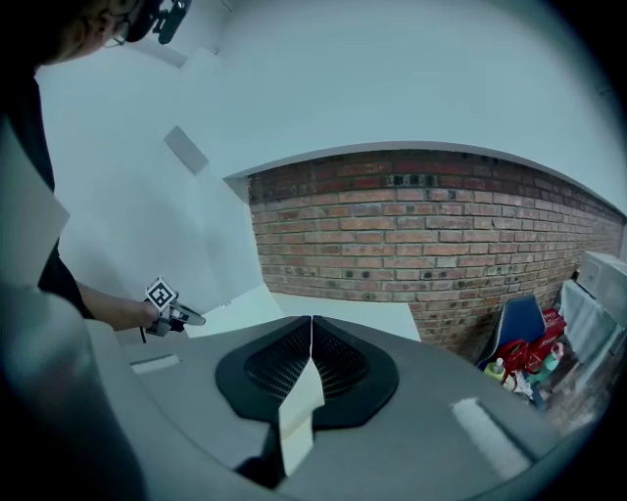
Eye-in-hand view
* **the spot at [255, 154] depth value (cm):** 50.7
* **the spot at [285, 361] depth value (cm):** 7.6
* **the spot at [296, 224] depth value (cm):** 70.0
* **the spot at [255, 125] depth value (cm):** 47.3
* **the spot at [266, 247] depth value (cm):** 78.4
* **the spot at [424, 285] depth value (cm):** 58.2
